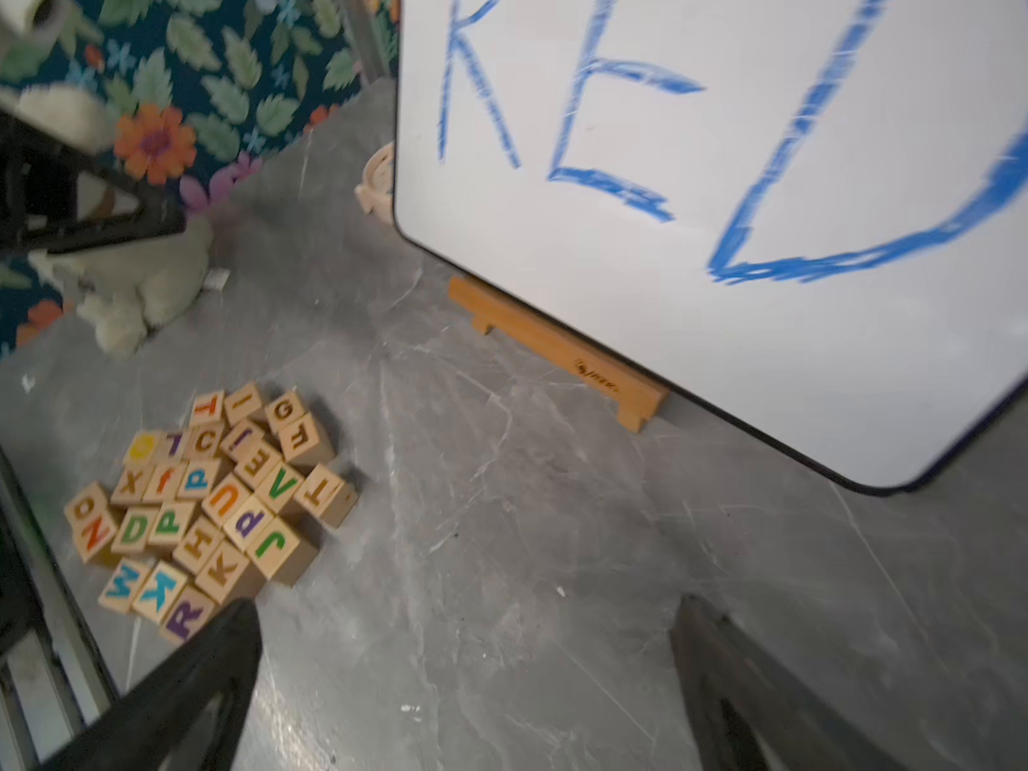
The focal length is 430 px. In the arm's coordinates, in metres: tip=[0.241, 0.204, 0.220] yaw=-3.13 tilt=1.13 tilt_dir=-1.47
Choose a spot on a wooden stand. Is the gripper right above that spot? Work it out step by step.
Wooden stand: pixel (599, 367)
Going straight down, the gripper lands at: (516, 695)
Gap right in the picture ≈ 0.077 m
Gap up in the picture ≈ 0.173 m
Picture right, in the arm's axes = (cos(yaw), sin(yaw)) = (cos(-3.13), sin(-3.13)) = (-1.000, -0.012)
Picture up, in the arm's axes = (-sin(yaw), cos(yaw)) = (0.012, -1.000)
Move = gap right × picture right + gap up × picture up = 0.077 × (-1.000, -0.012) + 0.173 × (0.012, -1.000) = (-0.075, -0.174) m
New position = tip + move = (0.241, 0.204) + (-0.075, -0.174) = (0.166, 0.030) m
Distance to move = √((-0.075)² + (-0.174)²) = 0.189 m
Lined up (within 0.02 m)? 0.189 ≥ 0.02, so no
